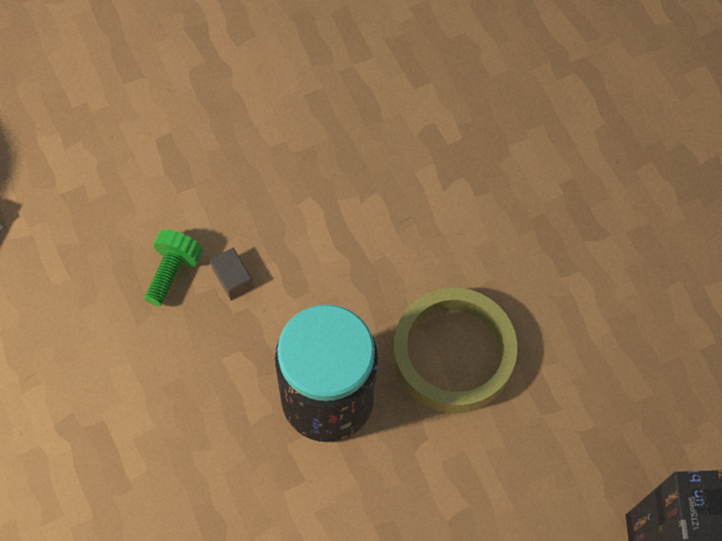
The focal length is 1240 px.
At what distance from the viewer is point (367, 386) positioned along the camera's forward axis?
868 millimetres

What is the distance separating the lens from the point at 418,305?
0.98 m

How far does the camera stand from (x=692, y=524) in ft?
2.60

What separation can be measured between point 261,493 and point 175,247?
0.20m

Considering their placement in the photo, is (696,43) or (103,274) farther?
(696,43)

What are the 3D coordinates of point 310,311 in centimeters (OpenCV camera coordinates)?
(-3.5, 2.9, 86.7)

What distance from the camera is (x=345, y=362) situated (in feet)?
2.80

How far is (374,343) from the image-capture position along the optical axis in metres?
0.88

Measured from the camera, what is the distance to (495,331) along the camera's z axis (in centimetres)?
98.7

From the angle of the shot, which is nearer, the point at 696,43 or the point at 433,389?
the point at 433,389

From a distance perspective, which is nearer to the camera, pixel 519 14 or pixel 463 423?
pixel 463 423

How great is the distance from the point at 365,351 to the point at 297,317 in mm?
54

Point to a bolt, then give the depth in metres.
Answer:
(172, 259), 0.988 metres

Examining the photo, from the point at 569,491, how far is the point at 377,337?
0.19 m

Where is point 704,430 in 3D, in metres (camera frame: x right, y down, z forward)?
(0.269, 0.126, 0.969)

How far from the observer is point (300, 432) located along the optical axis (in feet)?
3.12

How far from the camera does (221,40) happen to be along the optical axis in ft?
3.59

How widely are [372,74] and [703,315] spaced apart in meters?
0.35
